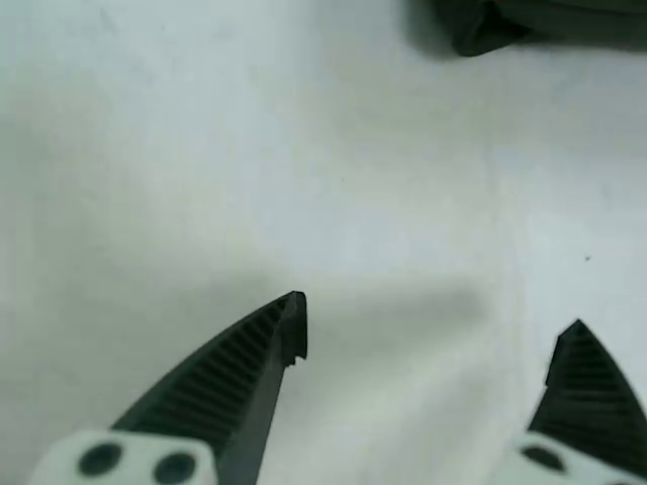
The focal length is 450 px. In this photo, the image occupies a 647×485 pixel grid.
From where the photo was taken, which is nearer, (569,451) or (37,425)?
(569,451)

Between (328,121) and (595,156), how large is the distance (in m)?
0.088

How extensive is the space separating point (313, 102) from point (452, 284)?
73mm

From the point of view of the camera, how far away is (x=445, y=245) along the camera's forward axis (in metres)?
0.144

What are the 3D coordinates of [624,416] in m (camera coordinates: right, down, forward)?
(0.054, 0.032, 0.084)

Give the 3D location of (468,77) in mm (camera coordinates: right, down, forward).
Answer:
(45, -55, 151)

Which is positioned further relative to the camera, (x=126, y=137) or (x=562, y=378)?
(x=126, y=137)

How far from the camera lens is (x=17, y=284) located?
138 mm

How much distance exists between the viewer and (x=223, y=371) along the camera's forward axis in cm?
9.8

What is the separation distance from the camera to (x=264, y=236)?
0.469ft

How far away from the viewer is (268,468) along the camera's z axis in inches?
5.32

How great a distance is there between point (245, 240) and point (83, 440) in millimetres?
76

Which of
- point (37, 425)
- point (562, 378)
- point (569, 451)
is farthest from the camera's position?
point (37, 425)

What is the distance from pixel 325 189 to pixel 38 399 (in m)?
0.106

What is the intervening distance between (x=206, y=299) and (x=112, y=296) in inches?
1.11

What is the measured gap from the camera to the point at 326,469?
13.6cm

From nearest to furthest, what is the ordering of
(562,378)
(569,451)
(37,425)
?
(569,451) → (562,378) → (37,425)

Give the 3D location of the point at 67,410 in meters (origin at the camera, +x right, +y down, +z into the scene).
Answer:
(-0.078, 0.049, 0.134)

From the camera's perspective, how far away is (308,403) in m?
0.138

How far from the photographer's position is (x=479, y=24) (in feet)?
0.432

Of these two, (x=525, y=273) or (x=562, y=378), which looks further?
(x=525, y=273)

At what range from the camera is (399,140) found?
0.484 feet
